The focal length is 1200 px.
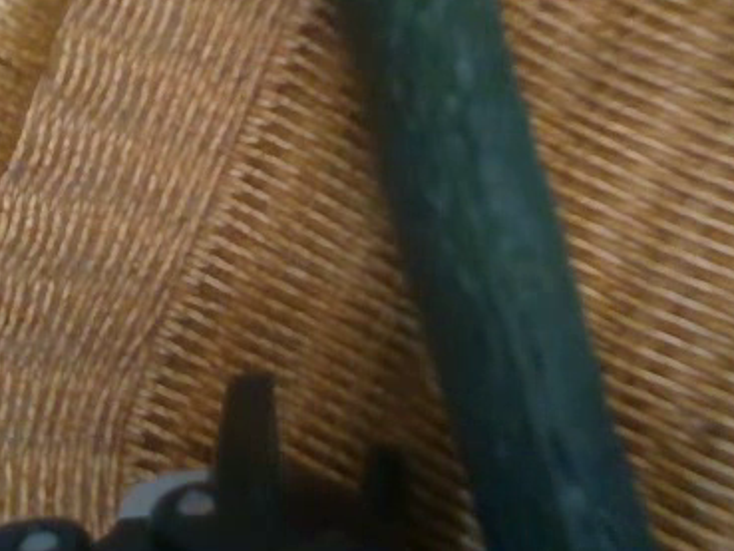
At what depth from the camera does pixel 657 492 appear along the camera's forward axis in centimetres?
30.0

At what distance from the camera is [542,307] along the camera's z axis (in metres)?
0.271

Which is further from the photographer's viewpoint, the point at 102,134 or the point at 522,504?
the point at 102,134

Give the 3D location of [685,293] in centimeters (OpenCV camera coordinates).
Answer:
(7.7, 0.4, 29.8)

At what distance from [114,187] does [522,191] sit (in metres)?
0.112

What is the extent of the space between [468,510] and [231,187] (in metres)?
0.105

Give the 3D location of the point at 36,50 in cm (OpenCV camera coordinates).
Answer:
(-8.2, -5.6, 29.4)

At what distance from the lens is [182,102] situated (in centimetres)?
31.9

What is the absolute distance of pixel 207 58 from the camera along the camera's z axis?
31.9 cm

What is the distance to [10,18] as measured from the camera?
28.4 cm

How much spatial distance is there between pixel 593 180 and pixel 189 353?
0.119 m

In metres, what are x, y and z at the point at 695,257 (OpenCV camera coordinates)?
(0.079, -0.005, 0.296)

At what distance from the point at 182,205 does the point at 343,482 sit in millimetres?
86

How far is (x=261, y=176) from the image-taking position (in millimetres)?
326

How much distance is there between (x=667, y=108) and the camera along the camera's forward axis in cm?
29.8

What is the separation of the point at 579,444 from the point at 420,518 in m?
0.065

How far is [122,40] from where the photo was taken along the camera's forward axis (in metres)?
0.307

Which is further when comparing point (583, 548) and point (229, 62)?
point (229, 62)

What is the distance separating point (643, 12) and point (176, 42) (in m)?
0.120

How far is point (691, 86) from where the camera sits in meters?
0.297
